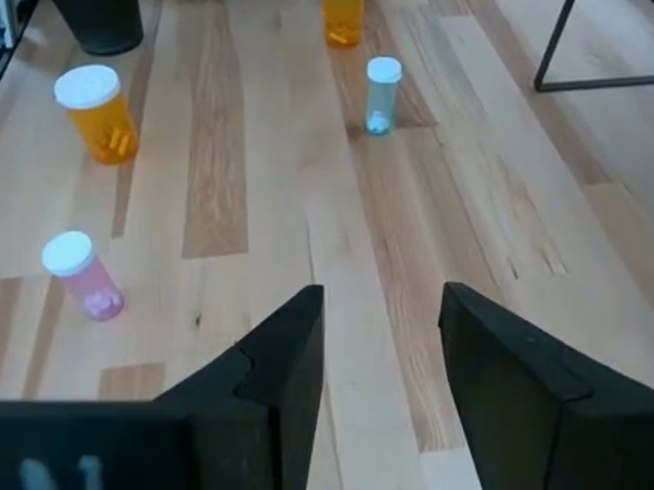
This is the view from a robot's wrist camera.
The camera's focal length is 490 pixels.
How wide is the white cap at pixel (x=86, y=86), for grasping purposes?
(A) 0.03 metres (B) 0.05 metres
B
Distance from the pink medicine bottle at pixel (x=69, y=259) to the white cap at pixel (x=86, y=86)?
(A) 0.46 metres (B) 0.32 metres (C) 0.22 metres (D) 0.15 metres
D
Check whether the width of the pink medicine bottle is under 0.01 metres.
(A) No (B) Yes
A
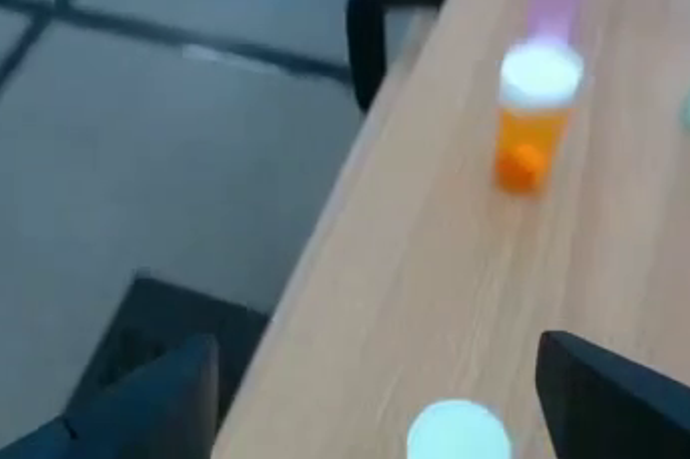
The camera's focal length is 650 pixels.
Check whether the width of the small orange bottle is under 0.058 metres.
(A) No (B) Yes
B
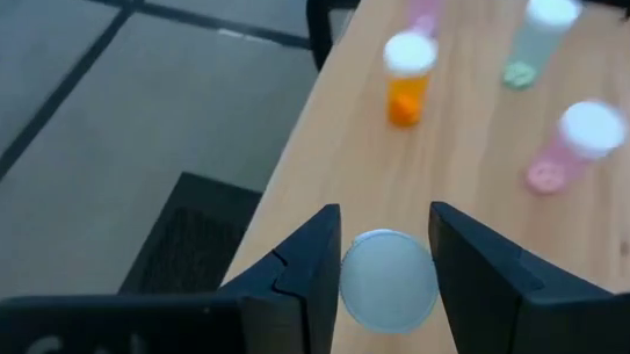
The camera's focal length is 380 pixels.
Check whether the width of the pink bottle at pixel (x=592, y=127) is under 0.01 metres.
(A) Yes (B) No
B
